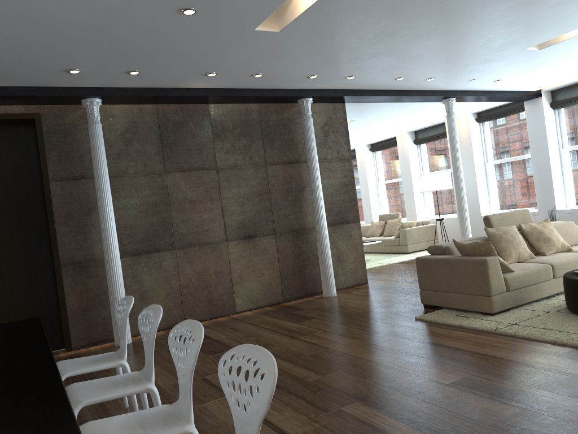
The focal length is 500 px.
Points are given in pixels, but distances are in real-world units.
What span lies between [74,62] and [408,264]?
695cm

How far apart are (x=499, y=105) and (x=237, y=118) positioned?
21.6 feet

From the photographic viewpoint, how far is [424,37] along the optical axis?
5.50m

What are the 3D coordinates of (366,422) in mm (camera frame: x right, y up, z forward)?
(450, -1202, 2926)

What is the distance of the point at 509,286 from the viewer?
5012 mm

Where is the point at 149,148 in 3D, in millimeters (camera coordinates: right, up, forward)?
(-1795, 881, 6430)

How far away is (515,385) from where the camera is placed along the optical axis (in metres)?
3.19

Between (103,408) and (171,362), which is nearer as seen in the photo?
(103,408)

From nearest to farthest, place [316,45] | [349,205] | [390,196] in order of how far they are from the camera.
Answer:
[316,45], [349,205], [390,196]

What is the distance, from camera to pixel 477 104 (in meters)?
10.2

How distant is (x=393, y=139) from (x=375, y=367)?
1079cm

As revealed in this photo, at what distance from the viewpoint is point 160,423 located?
7.17ft

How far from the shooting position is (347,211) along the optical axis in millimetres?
7867

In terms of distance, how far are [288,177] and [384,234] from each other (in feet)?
19.1

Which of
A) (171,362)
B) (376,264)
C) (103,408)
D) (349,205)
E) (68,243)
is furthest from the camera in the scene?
(376,264)

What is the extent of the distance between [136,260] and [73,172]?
129 centimetres

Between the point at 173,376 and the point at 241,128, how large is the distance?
149 inches

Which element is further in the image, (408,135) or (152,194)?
(408,135)

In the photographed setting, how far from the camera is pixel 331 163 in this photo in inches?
306

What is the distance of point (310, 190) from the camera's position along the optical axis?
755 centimetres

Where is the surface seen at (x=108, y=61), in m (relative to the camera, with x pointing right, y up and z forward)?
(-1.79, 1.54, 4.98)

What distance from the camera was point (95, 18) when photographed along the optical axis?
13.0 ft

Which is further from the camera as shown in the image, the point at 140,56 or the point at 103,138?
the point at 103,138
